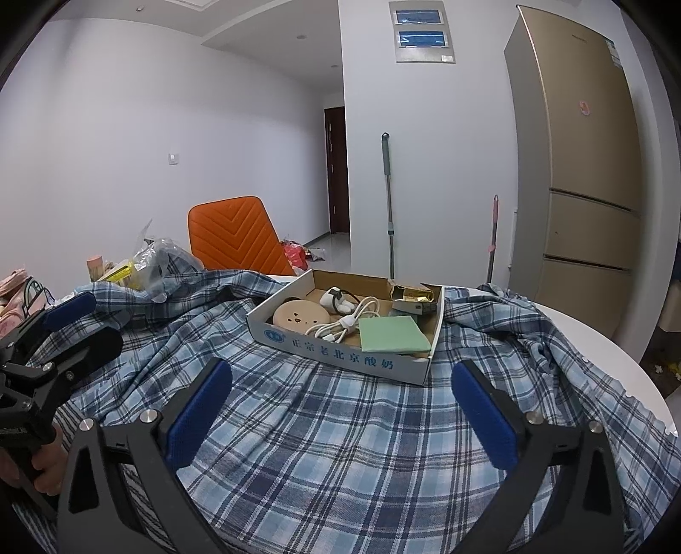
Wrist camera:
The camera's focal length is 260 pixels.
Q1. For this image, determine the depth of point [473, 268]. Use feet. Just the number.
A1. 4.4

Q2. Please report the distance between the lens and the orange chair at pixel [234, 239]. Use feet. Just the number.
A2. 3.2

Q3. Compare point [404, 207] with point [243, 225]: which one is closer to the camera?
A3. point [243, 225]

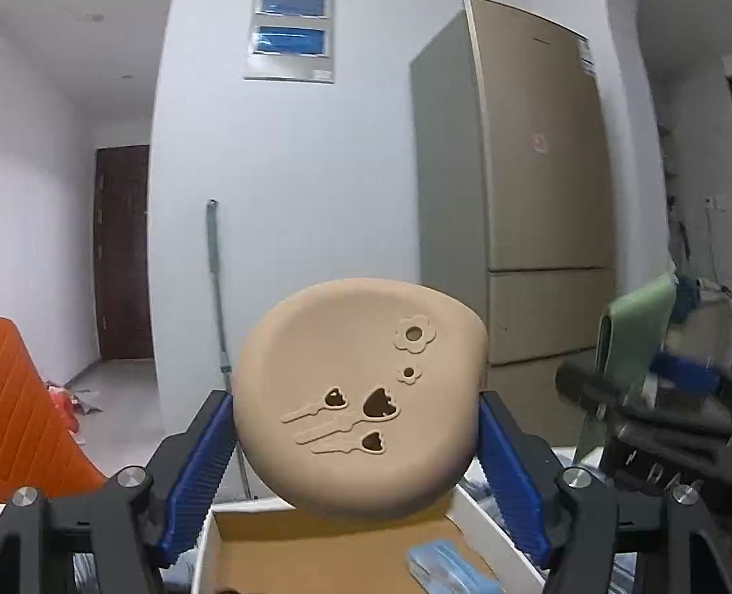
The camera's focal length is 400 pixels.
Q4. For this image, determine the depth of the green pouch at pixel [633, 334]. Use feet. Just the number.
A4. 0.5

Q5. Please report the distance between the lens and the gold fridge at pixel [525, 177]. Use feet. Just the number.
A5. 3.3

Q6. Compare the mop at pixel [218, 308] with the cardboard box at pixel [354, 589]: which one is closer to the camera?
A6. cardboard box

